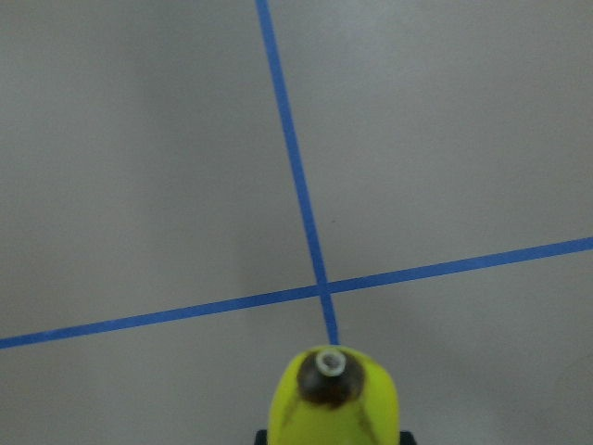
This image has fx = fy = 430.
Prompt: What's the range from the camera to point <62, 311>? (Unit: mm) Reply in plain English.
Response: From where the picture was taken, point <62, 311> is about 403 mm away.

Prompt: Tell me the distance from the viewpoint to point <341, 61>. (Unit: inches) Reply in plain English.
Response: The depth of point <341, 61> is 13.7 in.

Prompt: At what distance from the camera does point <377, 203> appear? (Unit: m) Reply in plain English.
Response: The camera sees point <377, 203> at a depth of 0.356 m.

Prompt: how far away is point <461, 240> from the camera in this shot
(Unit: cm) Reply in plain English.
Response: Point <461, 240> lies at roughly 35.0 cm from the camera.

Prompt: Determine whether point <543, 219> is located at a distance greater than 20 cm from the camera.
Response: yep

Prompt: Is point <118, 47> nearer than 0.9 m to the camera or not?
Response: yep

